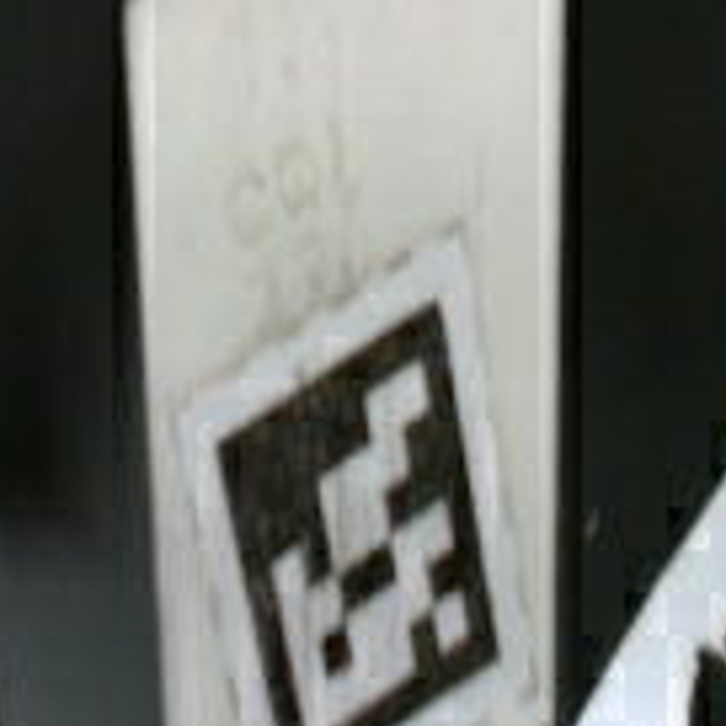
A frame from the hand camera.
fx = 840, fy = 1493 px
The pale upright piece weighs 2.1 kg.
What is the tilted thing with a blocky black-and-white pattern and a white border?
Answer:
It's a printed fiducial marker, like an ArUco or AprilTag.
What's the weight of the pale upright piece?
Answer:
2.1 kg
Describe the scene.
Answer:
A pale, off-white upright piece fills the middle of a blurry close-up, with a black-and-white marker stuck on it at a tilt and faint markings above it. The background on both sides is very dark. Part of another white item with a dark patch shows in the lower right corner.
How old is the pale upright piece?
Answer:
Can't tell from the photo.
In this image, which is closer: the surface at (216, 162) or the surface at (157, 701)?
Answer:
the surface at (216, 162)
